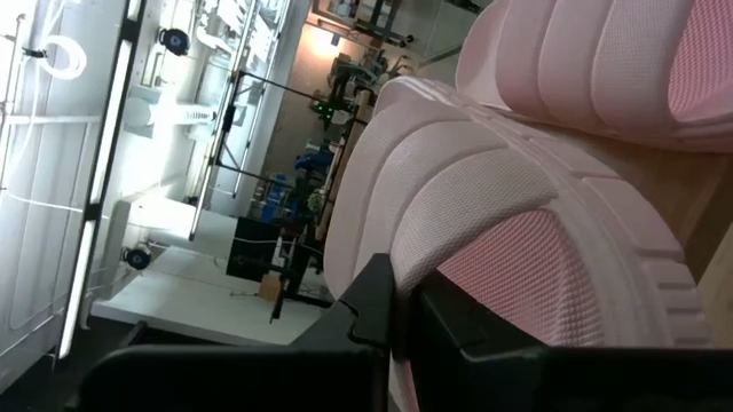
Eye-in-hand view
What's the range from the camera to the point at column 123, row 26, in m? 2.217 metres
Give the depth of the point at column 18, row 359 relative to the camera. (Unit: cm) 317.7 centimetres
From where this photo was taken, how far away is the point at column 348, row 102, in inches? 124.2 inches
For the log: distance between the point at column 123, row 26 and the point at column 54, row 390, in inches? 123.0 inches
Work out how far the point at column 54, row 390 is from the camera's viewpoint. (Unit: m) 3.202 metres
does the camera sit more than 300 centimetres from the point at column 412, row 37 yes
